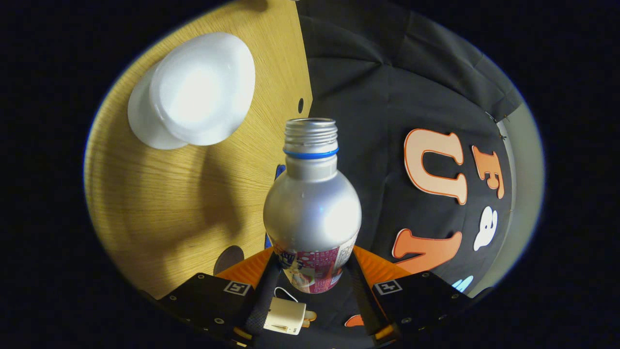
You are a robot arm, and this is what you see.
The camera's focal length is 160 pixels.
[request] Find the depth of the point at x=267, y=114. Reply in plain English.
[reply] About 29.3 cm from the camera.
[request] Distance of the point at x=425, y=272 from the lens? Reply in plain English.
[reply] It's 6.4 cm away.
[request] I need the depth offset of the point at x=344, y=72 relative to the point at x=305, y=181, please. Reply in plain English.
[reply] The point at x=344, y=72 is 48.3 cm farther back.
[request] What's the camera depth reading for the point at x=354, y=142? Reply in plain English.
[reply] Maybe 52.5 cm.
